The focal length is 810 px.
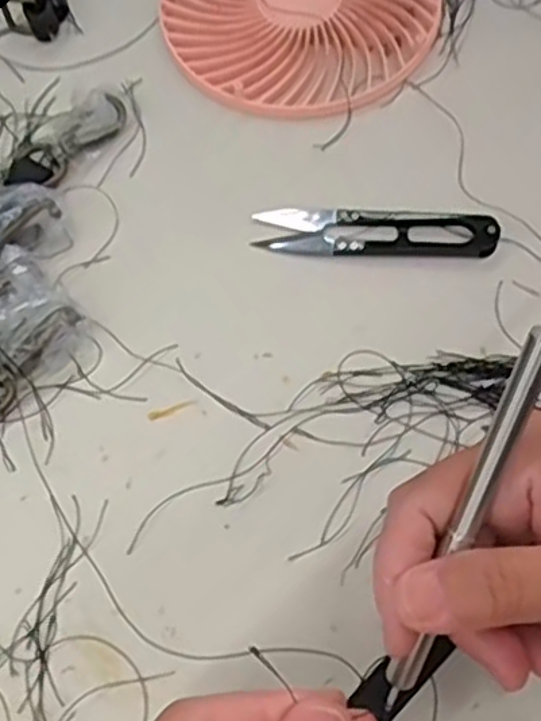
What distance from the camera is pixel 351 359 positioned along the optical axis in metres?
0.330

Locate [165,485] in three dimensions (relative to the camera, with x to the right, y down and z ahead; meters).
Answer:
(-0.041, 0.048, 0.312)

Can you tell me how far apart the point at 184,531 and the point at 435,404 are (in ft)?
0.360

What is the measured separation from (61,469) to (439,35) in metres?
0.264

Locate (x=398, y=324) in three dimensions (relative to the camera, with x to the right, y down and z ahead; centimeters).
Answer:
(5.3, -1.4, 33.3)

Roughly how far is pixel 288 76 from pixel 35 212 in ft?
0.433

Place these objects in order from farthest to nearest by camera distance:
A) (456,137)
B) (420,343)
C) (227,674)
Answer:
(456,137)
(420,343)
(227,674)

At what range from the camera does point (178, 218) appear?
362mm

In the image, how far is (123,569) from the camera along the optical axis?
11.76 inches

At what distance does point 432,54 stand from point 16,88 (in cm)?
19.5

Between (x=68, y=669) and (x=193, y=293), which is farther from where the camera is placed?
(x=193, y=293)

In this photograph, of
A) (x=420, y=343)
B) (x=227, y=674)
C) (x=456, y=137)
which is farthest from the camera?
(x=456, y=137)

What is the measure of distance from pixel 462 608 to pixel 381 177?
21.0 cm

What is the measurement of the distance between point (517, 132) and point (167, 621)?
26.0cm

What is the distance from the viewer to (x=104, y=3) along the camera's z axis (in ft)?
1.349

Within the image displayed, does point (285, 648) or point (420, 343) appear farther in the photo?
point (420, 343)

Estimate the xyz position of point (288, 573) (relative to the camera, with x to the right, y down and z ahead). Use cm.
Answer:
(0.6, 7.8, 29.5)

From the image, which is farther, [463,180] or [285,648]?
[463,180]

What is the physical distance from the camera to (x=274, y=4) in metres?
0.400

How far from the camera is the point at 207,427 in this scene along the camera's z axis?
0.322 m

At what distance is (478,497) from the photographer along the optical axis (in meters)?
0.231

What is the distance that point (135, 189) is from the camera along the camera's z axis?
36.9 centimetres

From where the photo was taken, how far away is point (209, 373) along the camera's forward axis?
0.332 metres
